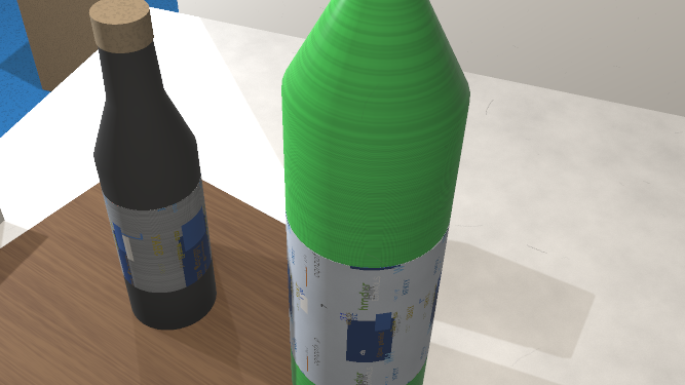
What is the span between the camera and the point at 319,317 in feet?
1.344

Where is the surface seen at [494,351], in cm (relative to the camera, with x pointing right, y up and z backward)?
(10.6, -11.1, -52.4)

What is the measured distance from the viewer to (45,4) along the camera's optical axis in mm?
2048

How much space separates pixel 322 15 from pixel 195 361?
11.05 inches

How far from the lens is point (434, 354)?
0.521 meters

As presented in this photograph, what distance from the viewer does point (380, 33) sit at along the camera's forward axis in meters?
0.307

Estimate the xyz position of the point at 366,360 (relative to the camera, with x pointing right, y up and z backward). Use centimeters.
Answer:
(1.3, -9.4, -42.4)

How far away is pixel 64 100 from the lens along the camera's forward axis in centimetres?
72.7

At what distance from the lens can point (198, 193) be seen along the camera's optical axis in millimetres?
477

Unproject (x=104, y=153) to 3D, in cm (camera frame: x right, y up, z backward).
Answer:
(-13.6, 2.2, -44.0)

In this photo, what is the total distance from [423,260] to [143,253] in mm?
192

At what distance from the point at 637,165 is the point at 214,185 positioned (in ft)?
1.245

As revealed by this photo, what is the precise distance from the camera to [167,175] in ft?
1.454

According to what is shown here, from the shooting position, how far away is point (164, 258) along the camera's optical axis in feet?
1.588

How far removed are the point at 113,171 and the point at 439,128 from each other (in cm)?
20.8

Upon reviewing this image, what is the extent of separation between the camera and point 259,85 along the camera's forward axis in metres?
0.754
